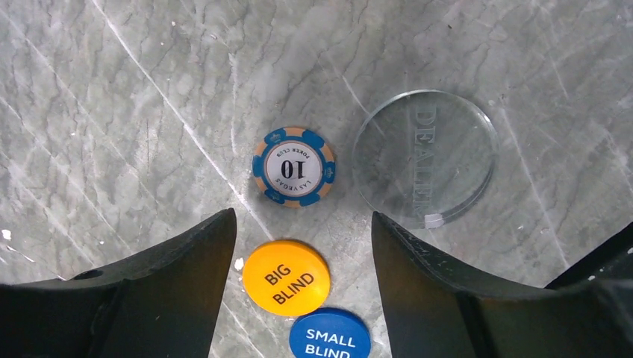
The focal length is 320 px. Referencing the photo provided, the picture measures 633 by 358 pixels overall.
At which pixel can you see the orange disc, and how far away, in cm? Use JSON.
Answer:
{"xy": [287, 277], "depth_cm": 17.6}

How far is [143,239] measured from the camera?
0.596 ft

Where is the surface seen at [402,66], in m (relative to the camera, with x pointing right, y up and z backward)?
(0.037, 0.049, -0.136)

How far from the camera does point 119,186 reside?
17.1cm

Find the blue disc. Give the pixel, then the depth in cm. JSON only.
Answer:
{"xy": [328, 337], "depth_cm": 18.9}

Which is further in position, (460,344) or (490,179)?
(490,179)

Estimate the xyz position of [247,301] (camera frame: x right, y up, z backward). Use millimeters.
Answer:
(-40, -71, -190)

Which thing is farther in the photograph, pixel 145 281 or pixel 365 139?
pixel 365 139

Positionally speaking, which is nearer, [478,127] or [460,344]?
[460,344]

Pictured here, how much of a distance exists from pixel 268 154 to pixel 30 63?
0.121 metres

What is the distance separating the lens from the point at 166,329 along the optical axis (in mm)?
82

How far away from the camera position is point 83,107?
15.7 cm

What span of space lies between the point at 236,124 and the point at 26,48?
4.09 inches

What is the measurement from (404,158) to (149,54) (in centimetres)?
12.6

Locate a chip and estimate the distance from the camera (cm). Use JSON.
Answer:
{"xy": [293, 166], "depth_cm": 15.6}

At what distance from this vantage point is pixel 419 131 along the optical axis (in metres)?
0.144

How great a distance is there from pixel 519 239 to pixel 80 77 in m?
0.227

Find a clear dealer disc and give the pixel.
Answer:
(424, 156)

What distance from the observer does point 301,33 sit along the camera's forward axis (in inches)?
5.32

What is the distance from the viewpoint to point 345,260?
173 millimetres

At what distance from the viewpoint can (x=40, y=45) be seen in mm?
148
